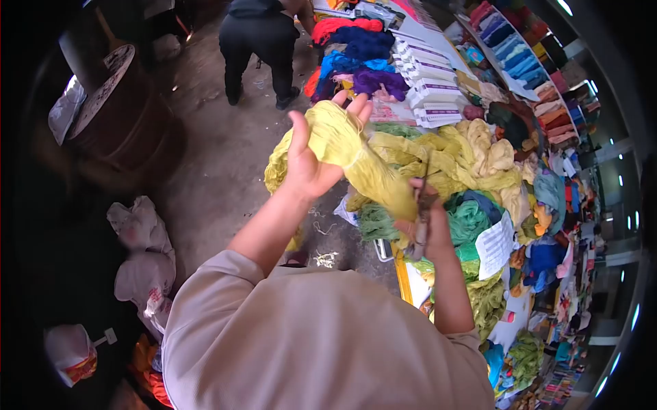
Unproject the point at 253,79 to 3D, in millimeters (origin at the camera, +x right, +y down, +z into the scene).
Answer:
(-727, -1144, 1521)

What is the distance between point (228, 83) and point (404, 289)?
1.634 metres

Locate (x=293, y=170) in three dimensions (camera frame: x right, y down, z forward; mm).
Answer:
(-59, -52, 288)

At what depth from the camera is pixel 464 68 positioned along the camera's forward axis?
1.141 meters

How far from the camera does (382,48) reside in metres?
0.822

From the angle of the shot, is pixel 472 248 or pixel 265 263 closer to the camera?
pixel 265 263

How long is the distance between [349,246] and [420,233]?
1.187 metres

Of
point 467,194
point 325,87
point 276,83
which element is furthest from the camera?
point 276,83

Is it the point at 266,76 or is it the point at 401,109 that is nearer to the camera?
the point at 401,109

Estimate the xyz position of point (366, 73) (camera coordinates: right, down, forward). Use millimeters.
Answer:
(144, -618, 820)

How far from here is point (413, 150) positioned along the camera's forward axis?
758 mm

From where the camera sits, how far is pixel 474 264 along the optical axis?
2.171 ft

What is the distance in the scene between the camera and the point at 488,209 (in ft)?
2.352

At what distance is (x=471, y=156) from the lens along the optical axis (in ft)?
2.709

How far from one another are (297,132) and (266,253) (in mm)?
190

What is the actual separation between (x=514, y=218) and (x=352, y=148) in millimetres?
1039

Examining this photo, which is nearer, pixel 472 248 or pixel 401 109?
pixel 472 248

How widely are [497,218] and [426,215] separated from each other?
2.132ft

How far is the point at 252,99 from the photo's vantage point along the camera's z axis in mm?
1567

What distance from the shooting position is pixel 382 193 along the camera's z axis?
1.067 feet

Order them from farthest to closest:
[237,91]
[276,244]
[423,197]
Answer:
1. [237,91]
2. [276,244]
3. [423,197]

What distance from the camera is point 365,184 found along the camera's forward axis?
1.033 feet

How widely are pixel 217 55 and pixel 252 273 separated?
2.394 metres
